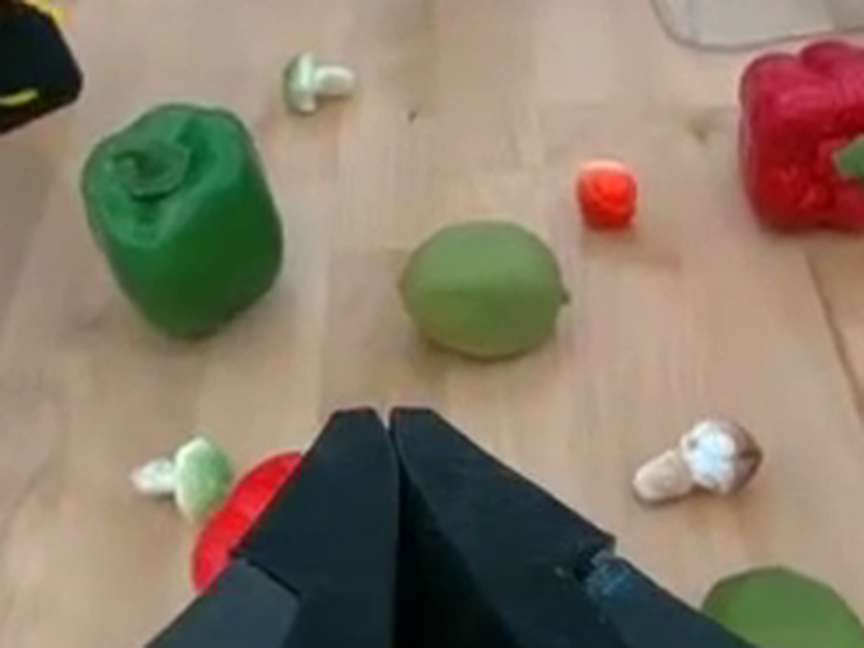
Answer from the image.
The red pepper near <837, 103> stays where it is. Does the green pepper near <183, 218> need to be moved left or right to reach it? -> Right
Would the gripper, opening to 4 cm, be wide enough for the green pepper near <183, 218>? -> No
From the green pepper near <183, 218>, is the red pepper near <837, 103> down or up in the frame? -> Up
